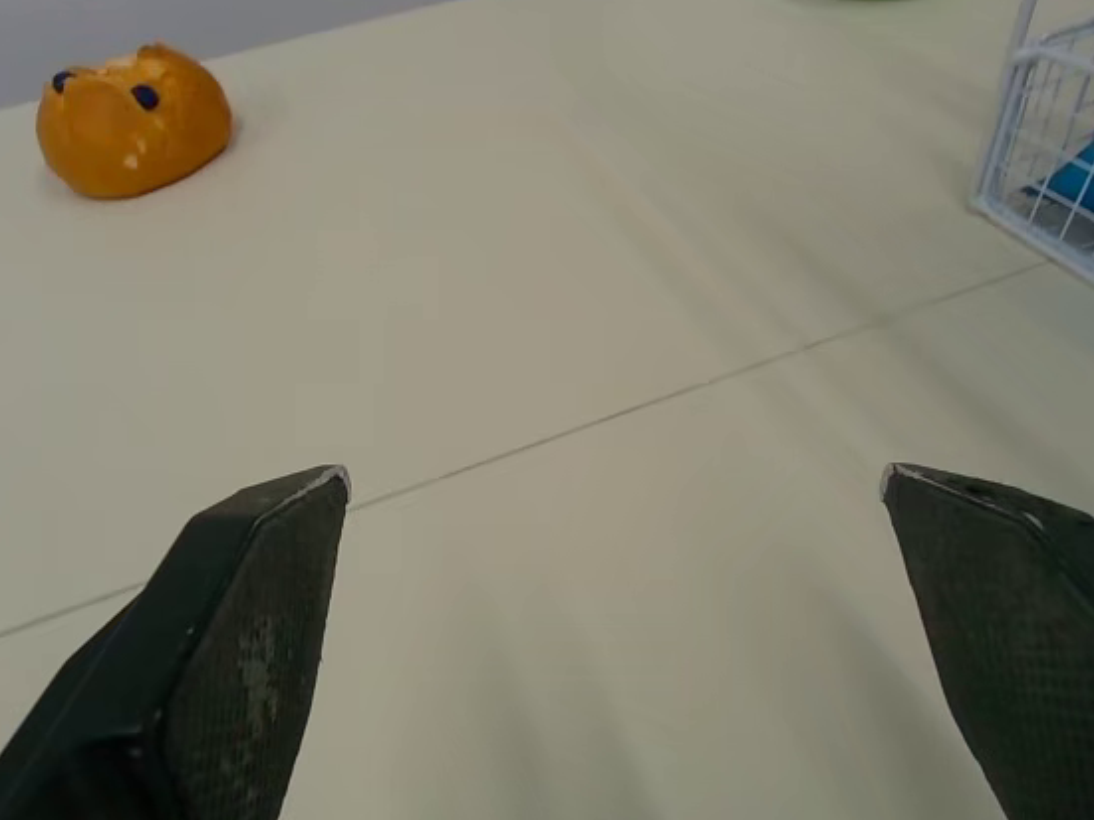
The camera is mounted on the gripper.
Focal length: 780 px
Query: After a pan to centre the basket near (1081, 175) that goes twice as far as needed, on which side of centre does the basket near (1081, 175) end up, left or right?
Result: left
Query: If the hand sits mid-frame, which side of it, right or left, has more room to spare because of the orange toy?
Result: right
Query: Moving the orange toy the least distance sideways to touch a side border, which border, left or right, would it touch?
Result: left
Query: After flipping this image so top swaps with bottom, is the basket near (1081, 175) on the right or left?
Result: right
